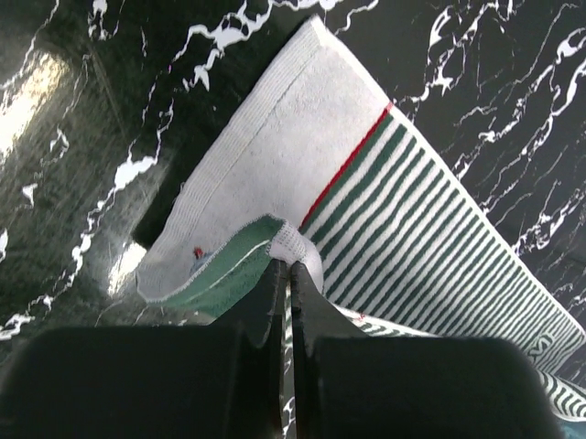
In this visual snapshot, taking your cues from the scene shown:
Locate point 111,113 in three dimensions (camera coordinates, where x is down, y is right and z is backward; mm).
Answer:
(-60, -101, -194)

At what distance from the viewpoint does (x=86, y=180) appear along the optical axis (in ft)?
0.664

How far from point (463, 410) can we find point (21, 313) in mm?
266

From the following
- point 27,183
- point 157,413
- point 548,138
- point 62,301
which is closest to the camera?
point 157,413

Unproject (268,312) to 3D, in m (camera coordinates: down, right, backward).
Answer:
(0.022, -0.006, -0.087)

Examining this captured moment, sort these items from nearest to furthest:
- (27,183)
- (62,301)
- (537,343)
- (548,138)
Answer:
(27,183), (62,301), (548,138), (537,343)

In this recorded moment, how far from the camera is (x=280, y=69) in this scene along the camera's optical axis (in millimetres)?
220

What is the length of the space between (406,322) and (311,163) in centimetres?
22.3

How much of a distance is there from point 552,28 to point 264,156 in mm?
273

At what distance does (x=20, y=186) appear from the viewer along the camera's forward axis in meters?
0.191

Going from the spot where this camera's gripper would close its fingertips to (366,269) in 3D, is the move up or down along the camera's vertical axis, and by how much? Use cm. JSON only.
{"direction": "down", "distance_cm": 2.3}

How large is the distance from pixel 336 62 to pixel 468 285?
29.7 centimetres

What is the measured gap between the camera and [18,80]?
173 millimetres

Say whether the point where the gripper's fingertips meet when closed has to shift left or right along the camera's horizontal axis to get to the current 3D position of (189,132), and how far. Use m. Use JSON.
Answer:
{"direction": "left", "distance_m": 0.062}

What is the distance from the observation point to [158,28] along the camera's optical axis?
0.187 meters

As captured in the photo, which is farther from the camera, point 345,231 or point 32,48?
point 345,231

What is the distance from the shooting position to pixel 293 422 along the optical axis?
73mm

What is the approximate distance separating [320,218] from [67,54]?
18.7cm

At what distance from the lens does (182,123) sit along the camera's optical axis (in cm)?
21.1

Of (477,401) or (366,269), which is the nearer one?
(477,401)

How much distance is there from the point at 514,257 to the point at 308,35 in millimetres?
356

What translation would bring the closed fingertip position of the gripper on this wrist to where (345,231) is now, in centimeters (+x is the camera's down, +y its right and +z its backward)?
(-1.2, 4.4, -14.7)

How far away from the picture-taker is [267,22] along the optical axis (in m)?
0.207

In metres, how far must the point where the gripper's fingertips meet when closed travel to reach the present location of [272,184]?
0.112

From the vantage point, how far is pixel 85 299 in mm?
230

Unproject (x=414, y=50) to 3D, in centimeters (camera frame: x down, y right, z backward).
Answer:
(-12.4, 8.6, -25.4)

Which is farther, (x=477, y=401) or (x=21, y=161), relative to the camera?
(x=21, y=161)
